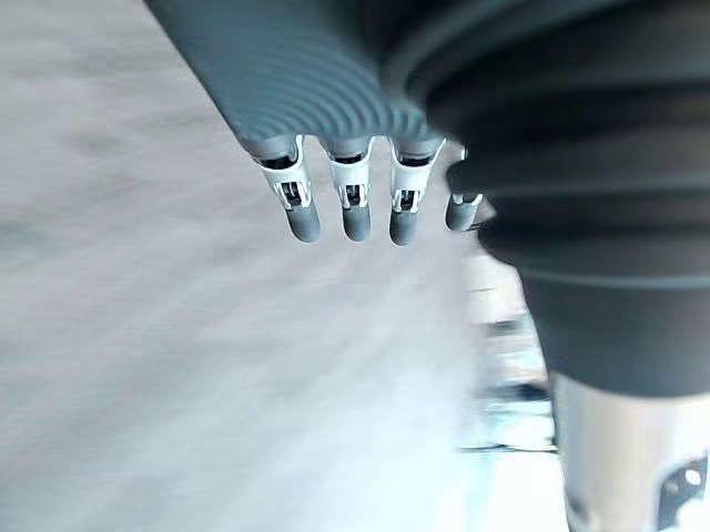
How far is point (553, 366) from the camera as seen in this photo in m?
0.068

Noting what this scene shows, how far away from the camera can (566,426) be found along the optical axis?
2.62 inches

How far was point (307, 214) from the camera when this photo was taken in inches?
6.45

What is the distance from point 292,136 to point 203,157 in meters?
0.472

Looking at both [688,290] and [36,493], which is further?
[36,493]

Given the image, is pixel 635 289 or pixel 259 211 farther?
pixel 259 211

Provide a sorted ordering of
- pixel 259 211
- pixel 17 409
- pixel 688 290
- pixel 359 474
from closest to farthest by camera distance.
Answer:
pixel 688 290 < pixel 17 409 < pixel 259 211 < pixel 359 474

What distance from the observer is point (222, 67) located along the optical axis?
0.071m

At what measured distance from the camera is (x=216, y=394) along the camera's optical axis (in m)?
0.504

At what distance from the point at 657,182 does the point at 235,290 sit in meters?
0.545

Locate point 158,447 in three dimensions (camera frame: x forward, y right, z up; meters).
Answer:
(0.440, -0.273, -0.225)

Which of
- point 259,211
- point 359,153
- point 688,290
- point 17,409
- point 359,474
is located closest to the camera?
point 688,290

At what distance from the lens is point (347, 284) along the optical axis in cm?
77.0

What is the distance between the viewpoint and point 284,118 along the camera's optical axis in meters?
0.085

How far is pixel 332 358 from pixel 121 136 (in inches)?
20.41

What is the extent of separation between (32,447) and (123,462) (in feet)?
0.325

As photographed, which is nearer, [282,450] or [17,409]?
[17,409]

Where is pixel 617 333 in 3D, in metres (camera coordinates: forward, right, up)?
(0.054, 0.041, -0.009)

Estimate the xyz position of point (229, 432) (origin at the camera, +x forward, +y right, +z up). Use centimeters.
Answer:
(52.0, -21.2, -24.3)

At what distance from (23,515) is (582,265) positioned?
0.532 m

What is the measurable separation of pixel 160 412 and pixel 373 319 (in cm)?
52.0

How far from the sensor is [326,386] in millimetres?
703

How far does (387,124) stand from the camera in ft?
0.271
